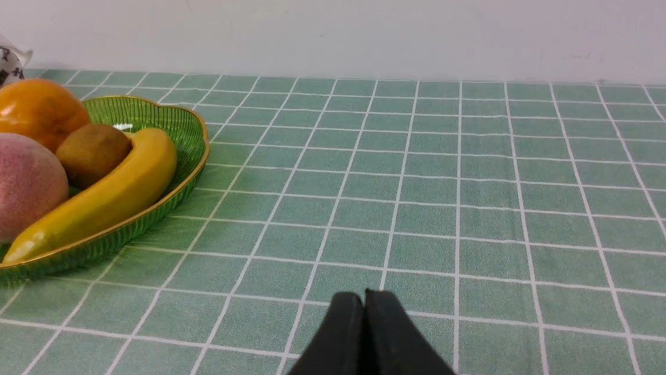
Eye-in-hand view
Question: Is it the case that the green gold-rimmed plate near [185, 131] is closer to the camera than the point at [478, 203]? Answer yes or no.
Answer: No.

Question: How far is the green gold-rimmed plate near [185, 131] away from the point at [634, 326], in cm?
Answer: 38.6 centimeters.

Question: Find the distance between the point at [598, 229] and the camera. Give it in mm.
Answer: 373 millimeters.

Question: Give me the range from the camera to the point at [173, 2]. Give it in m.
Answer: 0.609 meters.

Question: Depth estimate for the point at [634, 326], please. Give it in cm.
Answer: 30.1 centimeters.

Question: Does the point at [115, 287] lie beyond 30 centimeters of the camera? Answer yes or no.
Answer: Yes.

